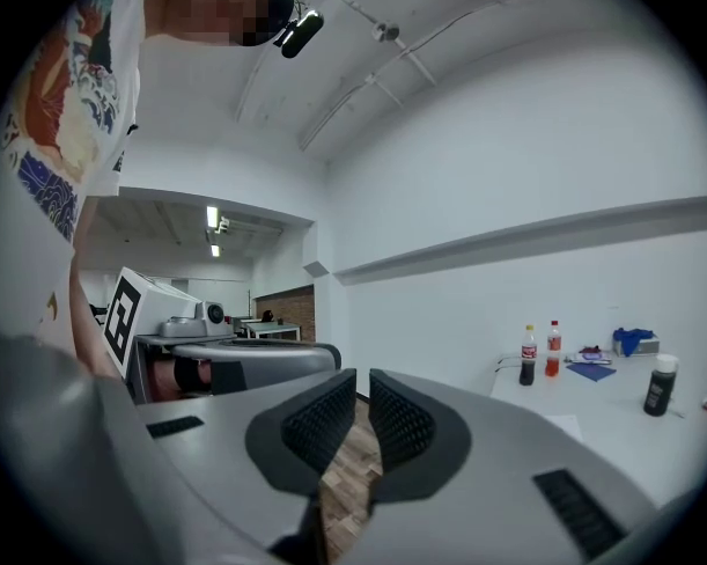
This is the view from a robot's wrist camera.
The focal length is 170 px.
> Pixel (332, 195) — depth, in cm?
216.8 centimetres.
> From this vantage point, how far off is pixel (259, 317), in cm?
546.0 centimetres.
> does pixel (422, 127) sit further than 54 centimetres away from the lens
Yes.
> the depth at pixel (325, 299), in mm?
2106 millimetres.
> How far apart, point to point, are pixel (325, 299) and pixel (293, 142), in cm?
218.2 centimetres.
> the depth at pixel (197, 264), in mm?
5026 millimetres.
